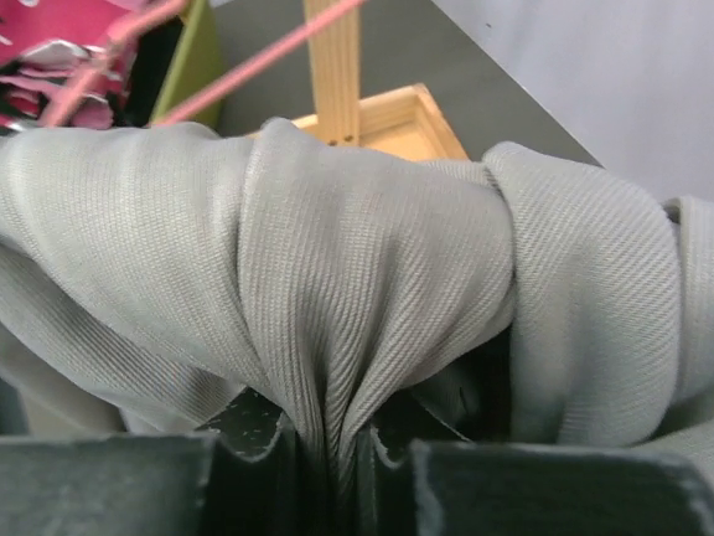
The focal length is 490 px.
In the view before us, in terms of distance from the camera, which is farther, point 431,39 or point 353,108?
point 431,39

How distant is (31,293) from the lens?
106 mm

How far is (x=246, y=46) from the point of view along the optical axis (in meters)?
0.701

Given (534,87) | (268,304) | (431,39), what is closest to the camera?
(268,304)

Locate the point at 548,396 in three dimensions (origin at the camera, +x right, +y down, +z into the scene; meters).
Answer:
(0.041, 0.028, 0.104)

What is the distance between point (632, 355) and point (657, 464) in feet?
0.210

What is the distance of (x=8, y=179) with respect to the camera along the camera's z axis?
0.103 meters

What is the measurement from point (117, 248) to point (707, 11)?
53.4cm

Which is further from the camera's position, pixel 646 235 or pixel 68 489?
pixel 646 235

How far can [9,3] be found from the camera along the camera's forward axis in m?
0.433

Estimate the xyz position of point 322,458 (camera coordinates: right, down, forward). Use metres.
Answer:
(-0.006, 0.035, 0.087)

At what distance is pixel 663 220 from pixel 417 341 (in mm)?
52

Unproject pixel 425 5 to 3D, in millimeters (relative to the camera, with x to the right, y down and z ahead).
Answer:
(104, -396, 739)

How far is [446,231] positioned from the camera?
0.092 metres

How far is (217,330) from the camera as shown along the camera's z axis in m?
0.089

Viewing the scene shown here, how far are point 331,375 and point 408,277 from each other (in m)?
0.022

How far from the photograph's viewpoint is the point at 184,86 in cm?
47.4

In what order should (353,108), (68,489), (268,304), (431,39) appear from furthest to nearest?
(431,39) > (353,108) > (268,304) > (68,489)

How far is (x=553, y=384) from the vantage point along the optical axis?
10.2cm

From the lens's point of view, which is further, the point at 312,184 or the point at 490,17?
the point at 490,17

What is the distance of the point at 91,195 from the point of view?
97 millimetres

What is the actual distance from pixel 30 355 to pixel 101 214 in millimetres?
50

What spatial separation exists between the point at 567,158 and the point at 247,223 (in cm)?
61.4
